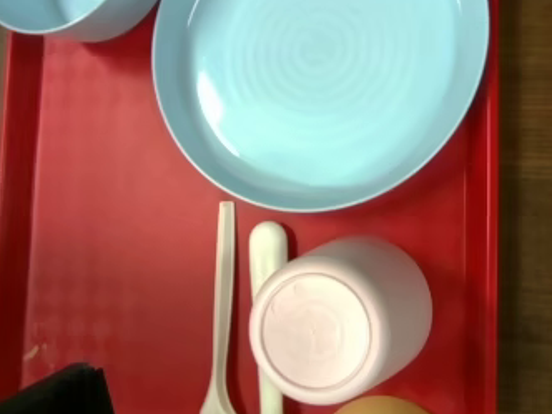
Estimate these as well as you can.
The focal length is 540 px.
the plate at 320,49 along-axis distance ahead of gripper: 23.7 cm
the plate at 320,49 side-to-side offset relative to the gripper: left 2.3 cm
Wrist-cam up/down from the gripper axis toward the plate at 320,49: up
